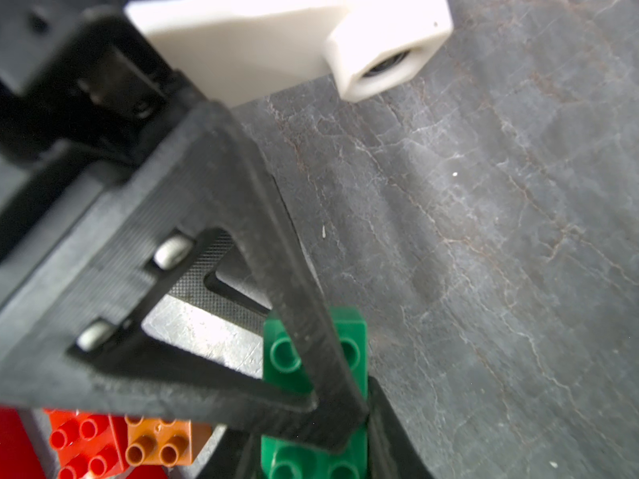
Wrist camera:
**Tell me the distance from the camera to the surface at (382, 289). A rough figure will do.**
5 inches

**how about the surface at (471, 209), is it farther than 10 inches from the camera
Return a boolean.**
false

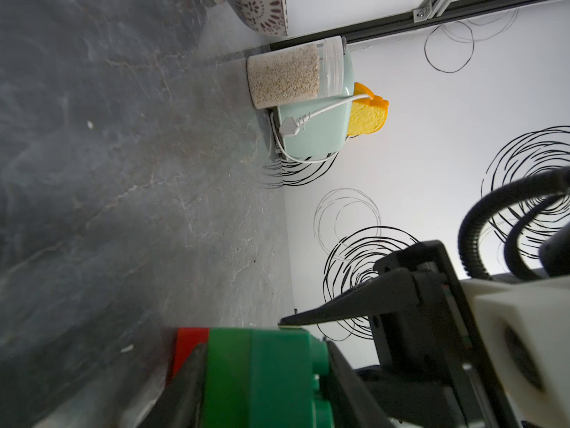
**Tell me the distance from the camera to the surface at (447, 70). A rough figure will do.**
26 inches

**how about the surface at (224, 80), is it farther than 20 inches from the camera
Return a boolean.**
false

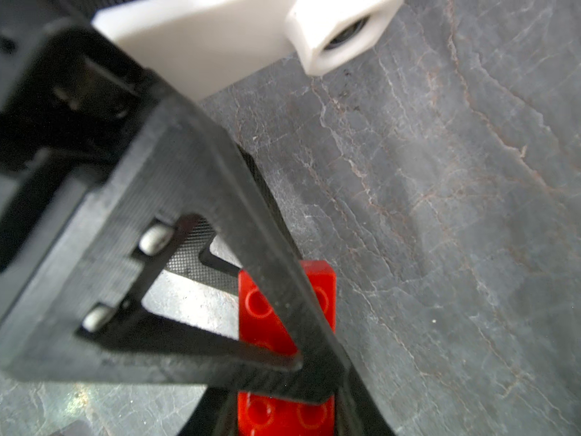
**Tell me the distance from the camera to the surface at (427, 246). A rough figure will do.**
6 inches

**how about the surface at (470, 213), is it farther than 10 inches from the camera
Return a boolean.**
false

